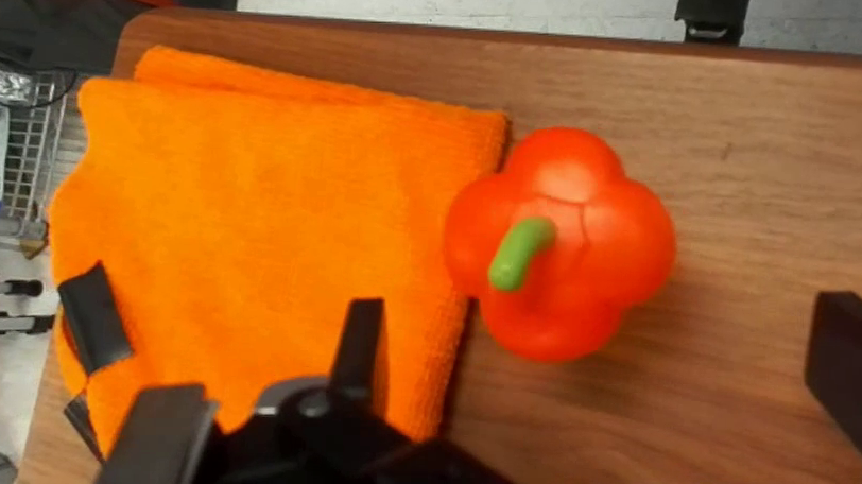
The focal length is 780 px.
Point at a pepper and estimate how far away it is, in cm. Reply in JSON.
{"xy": [569, 244], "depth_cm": 16.9}
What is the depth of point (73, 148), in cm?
134.1
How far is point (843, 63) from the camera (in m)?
0.205
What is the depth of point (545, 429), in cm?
22.8
